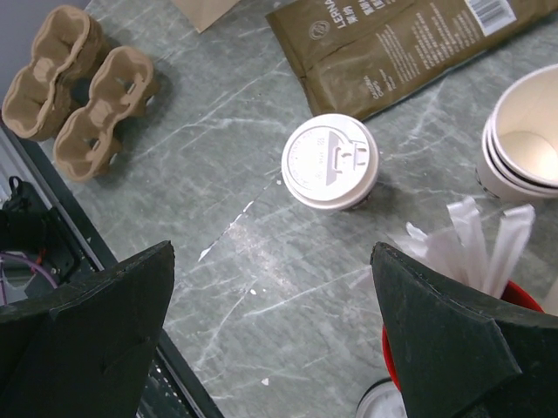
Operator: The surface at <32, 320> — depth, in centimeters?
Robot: 6.7 cm
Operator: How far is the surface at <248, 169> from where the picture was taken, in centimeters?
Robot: 45.9 cm
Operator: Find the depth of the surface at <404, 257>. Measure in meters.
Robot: 0.122 m
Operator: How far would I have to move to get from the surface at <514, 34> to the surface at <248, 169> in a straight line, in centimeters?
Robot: 34.5 cm
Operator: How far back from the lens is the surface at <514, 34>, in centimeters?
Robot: 37.4 cm
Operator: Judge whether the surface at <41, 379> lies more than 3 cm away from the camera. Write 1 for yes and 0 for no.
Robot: 1
